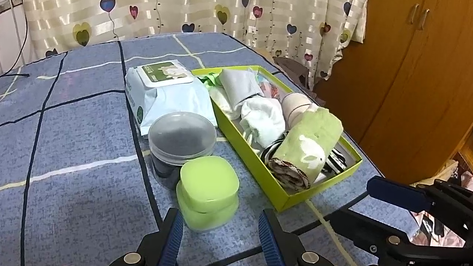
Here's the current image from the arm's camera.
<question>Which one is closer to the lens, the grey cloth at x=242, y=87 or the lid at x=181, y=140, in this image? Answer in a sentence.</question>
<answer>The nearer to the camera, of the grey cloth at x=242, y=87 and the lid at x=181, y=140, is the lid.</answer>
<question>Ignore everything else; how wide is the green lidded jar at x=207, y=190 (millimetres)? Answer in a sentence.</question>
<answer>To grasp the green lidded jar at x=207, y=190, the gripper must open about 56 mm.</answer>
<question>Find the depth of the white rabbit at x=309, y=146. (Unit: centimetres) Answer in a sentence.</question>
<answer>The white rabbit at x=309, y=146 has a depth from the camera of 24.4 cm.</answer>
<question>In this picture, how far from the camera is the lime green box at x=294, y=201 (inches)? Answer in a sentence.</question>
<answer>The camera is separated from the lime green box at x=294, y=201 by 9.3 in.</answer>
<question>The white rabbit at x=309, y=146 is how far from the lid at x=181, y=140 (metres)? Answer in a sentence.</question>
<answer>The lid at x=181, y=140 and the white rabbit at x=309, y=146 are 0.141 m apart.</answer>
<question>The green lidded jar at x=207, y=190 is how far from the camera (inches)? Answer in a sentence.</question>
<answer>The green lidded jar at x=207, y=190 lies at roughly 7.2 in from the camera.</answer>
